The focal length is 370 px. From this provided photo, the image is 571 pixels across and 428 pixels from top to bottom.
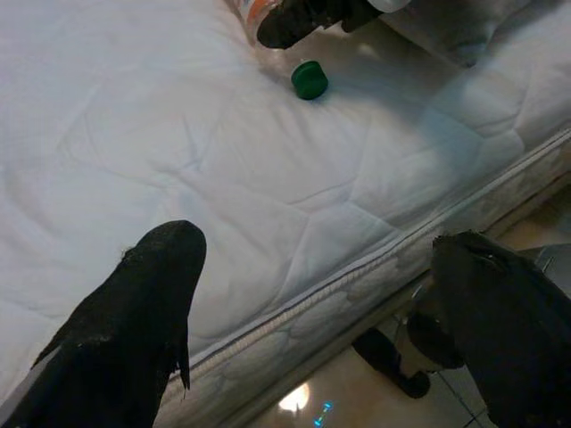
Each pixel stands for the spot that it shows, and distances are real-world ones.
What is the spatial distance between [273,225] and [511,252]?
203 millimetres

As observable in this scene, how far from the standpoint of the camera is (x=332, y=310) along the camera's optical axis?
35.0cm

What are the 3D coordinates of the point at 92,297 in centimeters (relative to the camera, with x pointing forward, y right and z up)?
(6.6, -3.6, -1.5)

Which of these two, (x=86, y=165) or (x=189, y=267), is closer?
(x=189, y=267)

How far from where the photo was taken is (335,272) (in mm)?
305

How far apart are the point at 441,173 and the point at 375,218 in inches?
3.00

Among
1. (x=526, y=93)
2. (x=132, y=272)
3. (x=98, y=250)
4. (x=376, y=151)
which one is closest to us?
(x=132, y=272)

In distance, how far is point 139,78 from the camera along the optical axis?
1.007 feet

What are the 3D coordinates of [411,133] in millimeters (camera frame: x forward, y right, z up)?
(314, 106, 71)

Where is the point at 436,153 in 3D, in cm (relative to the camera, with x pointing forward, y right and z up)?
(31.9, 13.0, 5.4)

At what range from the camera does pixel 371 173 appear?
29.9 centimetres

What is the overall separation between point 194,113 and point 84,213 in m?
0.111

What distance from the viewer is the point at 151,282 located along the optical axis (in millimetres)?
70

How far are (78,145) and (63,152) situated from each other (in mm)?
12

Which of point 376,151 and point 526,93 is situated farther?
point 526,93

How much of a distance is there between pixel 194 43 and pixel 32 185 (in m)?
0.181

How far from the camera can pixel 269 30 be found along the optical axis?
0.951 ft

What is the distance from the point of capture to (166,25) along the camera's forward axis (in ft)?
1.116

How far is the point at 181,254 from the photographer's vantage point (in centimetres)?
8.6

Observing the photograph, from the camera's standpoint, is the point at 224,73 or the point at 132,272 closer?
the point at 132,272

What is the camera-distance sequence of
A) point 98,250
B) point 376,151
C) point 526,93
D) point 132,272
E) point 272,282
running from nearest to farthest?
point 132,272
point 98,250
point 272,282
point 376,151
point 526,93

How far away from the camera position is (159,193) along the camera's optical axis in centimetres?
26.1

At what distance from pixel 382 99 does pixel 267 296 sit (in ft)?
0.638
